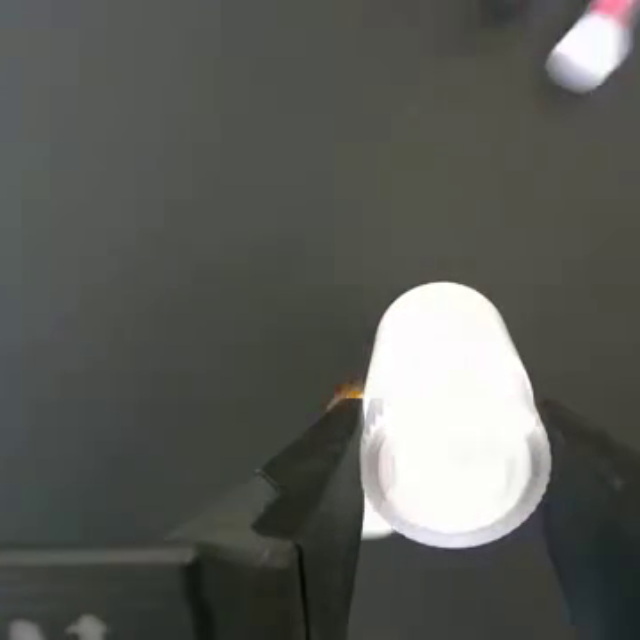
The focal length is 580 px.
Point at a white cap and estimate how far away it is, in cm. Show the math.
Position in the image: (591, 52)
Opposite edges: (568, 34), (610, 72)
Size in the image = √((610 − 568)² + (72 − 34)²) = 57 px
Actual size ≈ 2.5 cm
Depth = focal length × actual size / size in the image = 580 × 2.5 / 57 = 25.4 cm
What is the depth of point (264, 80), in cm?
25.7
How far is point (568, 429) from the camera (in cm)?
9.1
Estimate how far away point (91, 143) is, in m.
0.249
